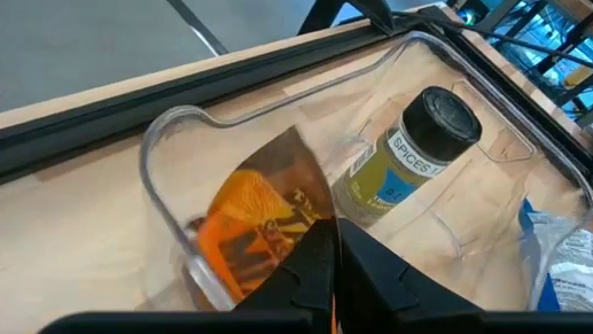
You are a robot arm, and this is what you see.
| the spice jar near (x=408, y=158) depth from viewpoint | 230 mm |
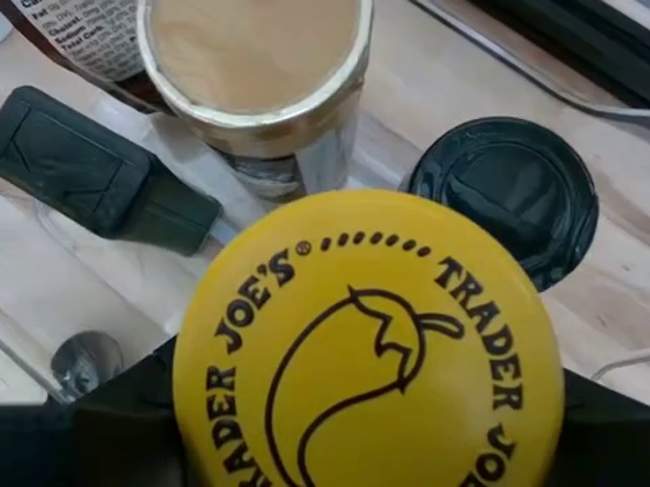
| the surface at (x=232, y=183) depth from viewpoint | 219 mm |
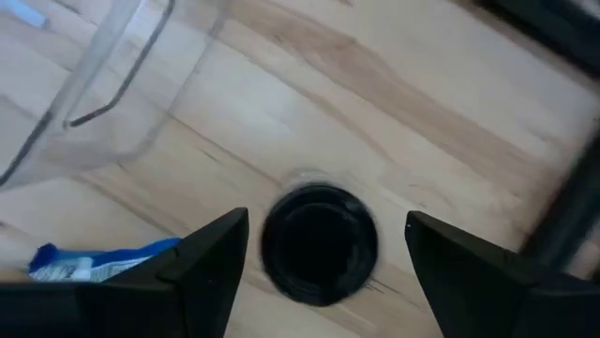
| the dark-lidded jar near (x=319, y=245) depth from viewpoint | 107 mm |
